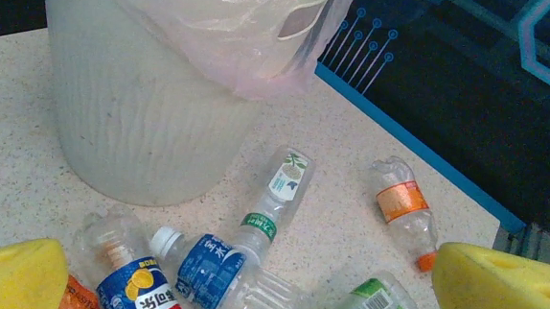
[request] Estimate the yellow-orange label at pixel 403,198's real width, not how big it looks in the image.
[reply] 3.8 centimeters.
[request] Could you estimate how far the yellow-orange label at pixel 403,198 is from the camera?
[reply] 50.0 centimeters.
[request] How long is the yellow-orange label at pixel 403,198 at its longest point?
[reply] 5.6 centimeters.
